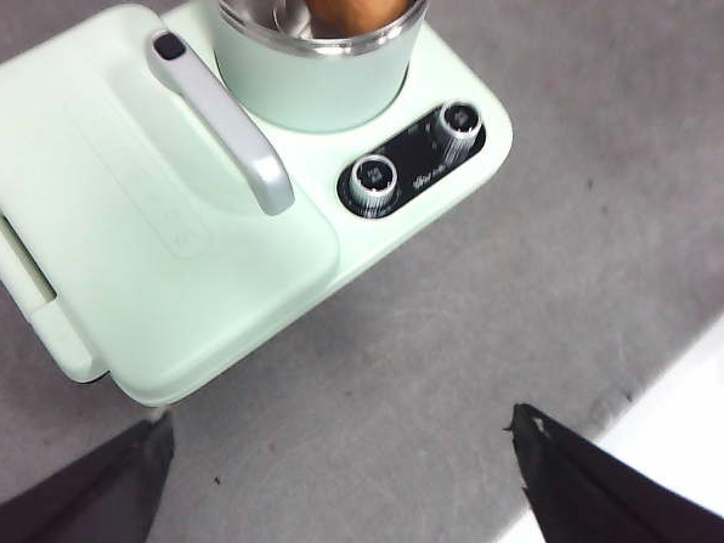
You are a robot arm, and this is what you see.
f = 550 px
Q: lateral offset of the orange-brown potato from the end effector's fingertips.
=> 15mm to the right
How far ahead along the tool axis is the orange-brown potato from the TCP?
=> about 301mm
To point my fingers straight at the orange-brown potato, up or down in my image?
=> up
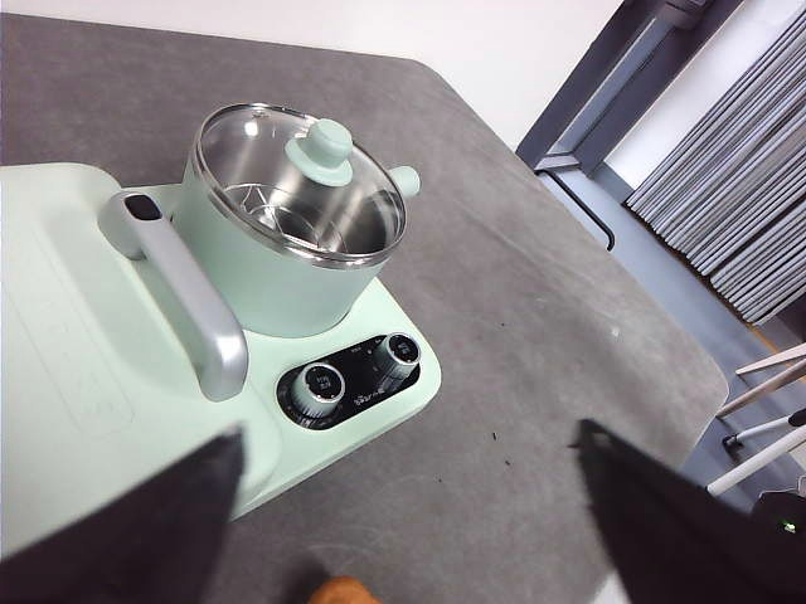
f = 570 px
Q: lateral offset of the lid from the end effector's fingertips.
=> 92mm to the left
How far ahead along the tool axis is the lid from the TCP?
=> about 315mm
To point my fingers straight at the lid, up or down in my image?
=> up
